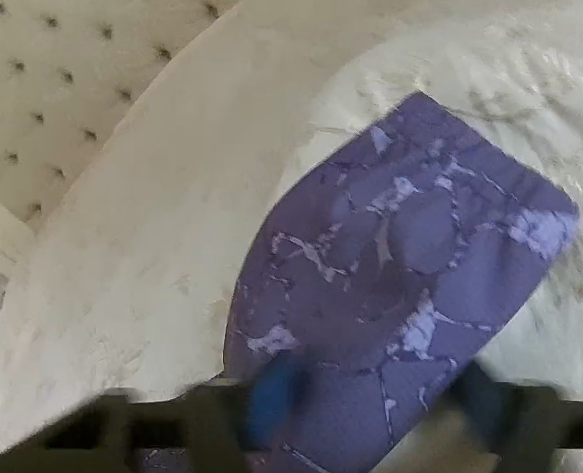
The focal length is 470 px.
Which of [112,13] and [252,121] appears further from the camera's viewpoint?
[112,13]

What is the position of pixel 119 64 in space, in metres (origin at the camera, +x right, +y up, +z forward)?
(-0.417, 0.402, 1.015)

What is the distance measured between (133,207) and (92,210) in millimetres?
250

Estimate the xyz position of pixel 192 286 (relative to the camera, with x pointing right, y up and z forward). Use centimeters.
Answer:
(-7.9, -3.8, 36.9)

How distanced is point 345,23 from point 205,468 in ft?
1.615

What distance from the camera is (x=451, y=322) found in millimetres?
118

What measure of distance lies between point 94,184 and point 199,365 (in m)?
0.788

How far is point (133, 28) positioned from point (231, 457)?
42.88 inches

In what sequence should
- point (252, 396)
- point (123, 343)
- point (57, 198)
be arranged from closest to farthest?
point (252, 396), point (123, 343), point (57, 198)

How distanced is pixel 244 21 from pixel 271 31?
0.161 meters

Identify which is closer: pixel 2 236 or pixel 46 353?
pixel 46 353

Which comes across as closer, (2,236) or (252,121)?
(252,121)

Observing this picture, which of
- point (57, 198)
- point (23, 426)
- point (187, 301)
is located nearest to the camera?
point (187, 301)

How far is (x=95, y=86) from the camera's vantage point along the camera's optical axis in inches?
41.31

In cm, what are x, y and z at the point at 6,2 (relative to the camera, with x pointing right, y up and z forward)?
(-72.5, 56.7, 90.4)

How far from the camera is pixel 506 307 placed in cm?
11.6

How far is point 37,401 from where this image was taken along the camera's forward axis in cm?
58.5

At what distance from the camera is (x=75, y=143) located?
1.143 meters

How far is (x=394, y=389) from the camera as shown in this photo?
118mm

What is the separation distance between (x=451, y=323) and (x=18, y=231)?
1.513 m

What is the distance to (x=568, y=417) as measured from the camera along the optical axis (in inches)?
2.80

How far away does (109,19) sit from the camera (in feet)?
3.116

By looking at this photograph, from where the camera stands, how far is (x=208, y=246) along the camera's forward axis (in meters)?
0.390
